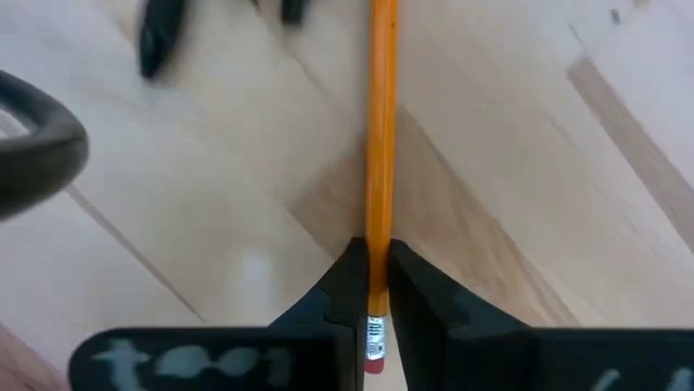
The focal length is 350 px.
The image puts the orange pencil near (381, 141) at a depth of seven centimetres.
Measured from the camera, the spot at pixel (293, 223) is eight centimetres away.
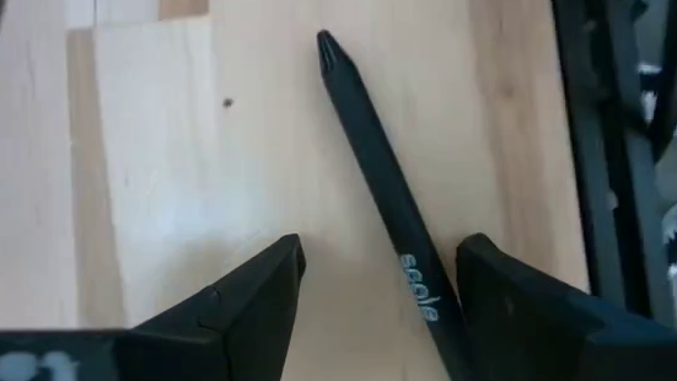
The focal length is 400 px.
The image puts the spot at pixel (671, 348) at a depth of four centimetres.
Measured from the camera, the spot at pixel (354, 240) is eight centimetres away.
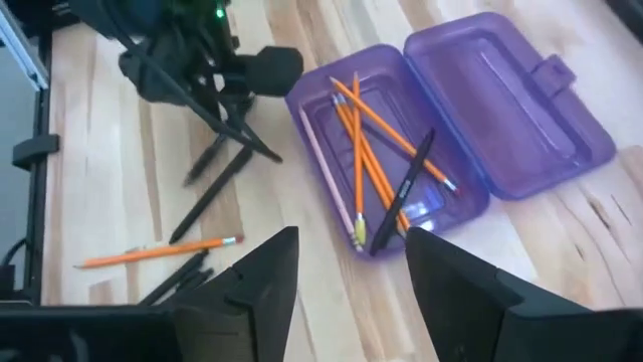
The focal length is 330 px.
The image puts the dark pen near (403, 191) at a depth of thirty-four centimetres.
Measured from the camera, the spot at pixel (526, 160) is thirty-three centimetres away.
